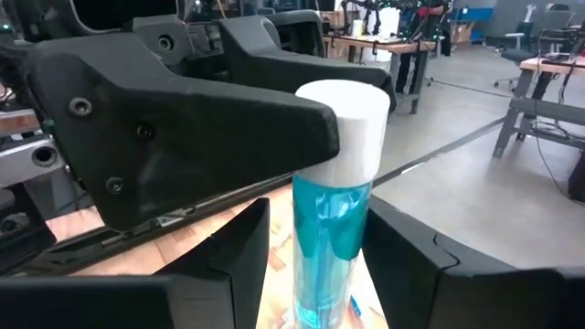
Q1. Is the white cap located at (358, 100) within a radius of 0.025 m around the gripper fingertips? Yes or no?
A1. No.

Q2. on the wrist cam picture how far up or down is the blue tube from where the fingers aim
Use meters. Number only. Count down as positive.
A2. -0.019

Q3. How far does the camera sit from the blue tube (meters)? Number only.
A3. 0.075

